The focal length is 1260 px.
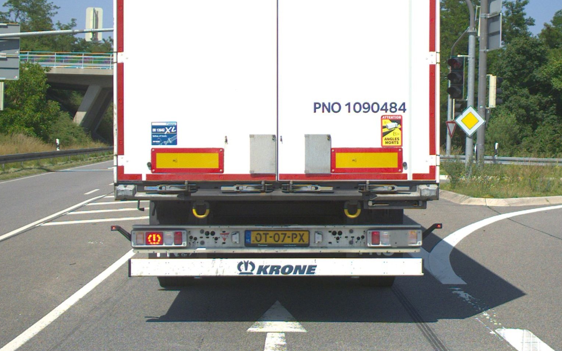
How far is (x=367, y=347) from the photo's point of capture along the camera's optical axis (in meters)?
9.22

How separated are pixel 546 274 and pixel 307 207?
370cm

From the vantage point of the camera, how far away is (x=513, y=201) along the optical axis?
88.2 feet

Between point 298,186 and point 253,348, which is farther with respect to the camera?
point 298,186

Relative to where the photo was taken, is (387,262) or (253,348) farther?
(387,262)

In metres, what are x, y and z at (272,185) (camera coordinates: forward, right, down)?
(9.90, -0.07, 0.08)

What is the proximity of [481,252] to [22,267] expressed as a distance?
594 cm

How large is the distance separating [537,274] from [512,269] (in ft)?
1.81

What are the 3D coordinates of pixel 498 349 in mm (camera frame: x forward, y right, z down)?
(9179, 1589, 1261)

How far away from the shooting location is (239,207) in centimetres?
1177

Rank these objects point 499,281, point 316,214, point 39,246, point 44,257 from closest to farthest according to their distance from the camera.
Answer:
1. point 316,214
2. point 499,281
3. point 44,257
4. point 39,246

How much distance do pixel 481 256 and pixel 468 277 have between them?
2.27 m

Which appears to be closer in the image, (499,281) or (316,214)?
(316,214)

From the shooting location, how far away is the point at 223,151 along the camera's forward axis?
402 inches

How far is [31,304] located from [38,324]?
1186 mm

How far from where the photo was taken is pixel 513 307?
37.2 feet

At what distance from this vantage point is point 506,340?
9.46 metres

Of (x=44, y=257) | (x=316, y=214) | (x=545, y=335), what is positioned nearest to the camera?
(x=545, y=335)

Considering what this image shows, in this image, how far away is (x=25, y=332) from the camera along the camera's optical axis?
988cm

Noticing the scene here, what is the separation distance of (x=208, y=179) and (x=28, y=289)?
341cm

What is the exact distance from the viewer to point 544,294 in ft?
40.6

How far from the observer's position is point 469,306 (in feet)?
37.4

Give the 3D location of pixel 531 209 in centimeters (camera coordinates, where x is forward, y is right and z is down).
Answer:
(2540, 507, 69)
